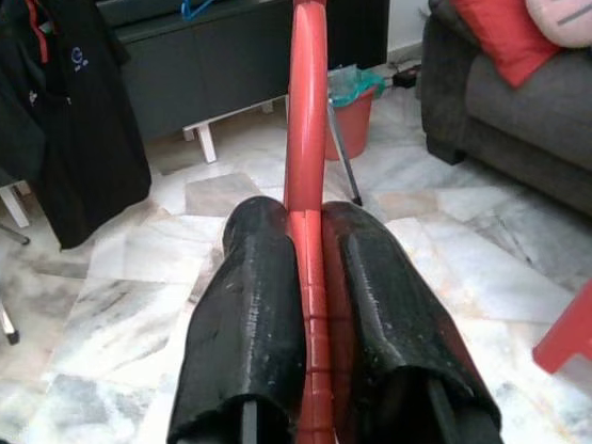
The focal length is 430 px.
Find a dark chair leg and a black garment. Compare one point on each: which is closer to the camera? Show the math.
Dark chair leg: at (446, 152), depth ≈ 132.3 cm
Black garment: at (62, 116), depth ≈ 104.1 cm
Depths: 104.1 < 132.3
Closer to the camera: black garment
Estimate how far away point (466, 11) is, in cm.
103.3
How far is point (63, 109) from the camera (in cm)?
103.6
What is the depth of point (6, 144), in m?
0.93
